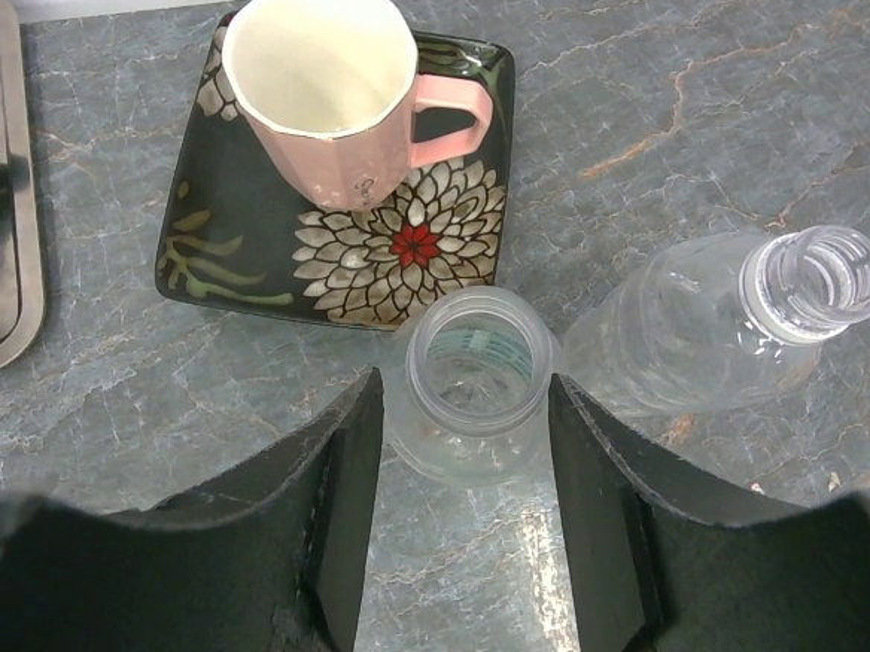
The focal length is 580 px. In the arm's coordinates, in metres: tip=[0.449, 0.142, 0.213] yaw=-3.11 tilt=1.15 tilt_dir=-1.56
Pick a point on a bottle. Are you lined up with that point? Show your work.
Bottle: at (720, 325)
Where the gripper would land if it went straight down: (457, 437)
Offset right in the image: about 0.078 m
Offset up in the image: about 0.022 m
Image right, in the arm's axes = (cos(yaw), sin(yaw)) = (cos(-3.11), sin(-3.11)) = (-1.000, -0.032)
Image up, in the arm's axes = (-sin(yaw), cos(yaw)) = (0.032, -1.000)
Move = offset right * image right + offset up * image up = 0.078 * (-1.000, -0.032) + 0.022 * (0.032, -1.000) = (-0.077, -0.024) m
Target = tip + move = (0.449, 0.142) + (-0.077, -0.024) = (0.372, 0.118) m
Distance to move = sqrt((-0.077)^2 + (-0.024)^2) = 0.081 m
Lined up (within 0.02 m)? 0.081 >= 0.02, so no
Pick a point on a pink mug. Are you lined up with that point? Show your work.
Pink mug: at (319, 52)
Where the gripper would land if it went straight down: (457, 437)
Offset right in the image: about -0.068 m
Offset up in the image: about 0.171 m
Image right, in the arm's axes = (cos(yaw), sin(yaw)) = (cos(-3.11), sin(-3.11)) = (-1.000, -0.032)
Image up, in the arm's axes = (-sin(yaw), cos(yaw)) = (0.032, -1.000)
Move = offset right * image right + offset up * image up = -0.068 * (-1.000, -0.032) + 0.171 * (0.032, -1.000) = (0.073, -0.169) m
Target = tip + move = (0.449, 0.142) + (0.073, -0.169) = (0.522, -0.027) m
Distance to move = sqrt(0.073^2 + (-0.169)^2) = 0.184 m
Lined up (within 0.02 m)? 0.184 >= 0.02, so no
